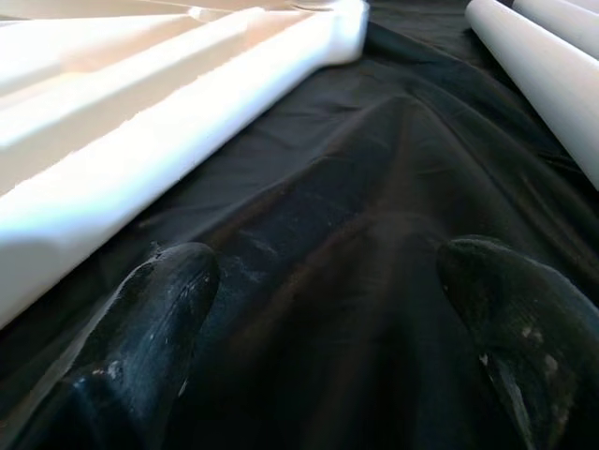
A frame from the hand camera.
Which is closer to the camera if you compare the point at [560, 257] and the point at [436, 205]? Format: JSON
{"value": "point at [560, 257]"}

Find the depth of the point at [38, 174]. Use inches. Format: JSON
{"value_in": 4.4}

Of the two, the point at [182, 319] and the point at [114, 163], which is closest to the camera? Format: JSON
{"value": "point at [182, 319]"}

So how far away from us is the point at [420, 90] in this picture? Use inches. Format: JSON
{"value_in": 9.2}

At what distance from the camera does the point at [165, 129] appear? Use inches. Format: JSON
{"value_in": 5.6}

I need the actual distance from the point at [560, 257] to the point at [420, 90], not the on-screen one. Use inches. Format: JSON
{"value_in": 5.5}

